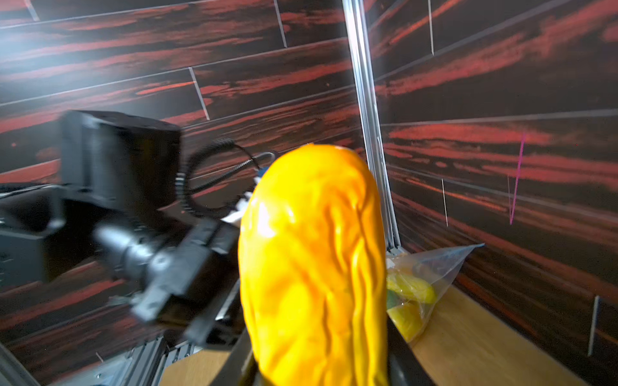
How far left or right of the fingertips is the bag located at (x=421, y=274), in centimetres? Count right as positive.
=> 19.8
The bag located at (x=421, y=274) — how far ahead of the fingertips along the approach axis, in centimetres?
=> 23.2
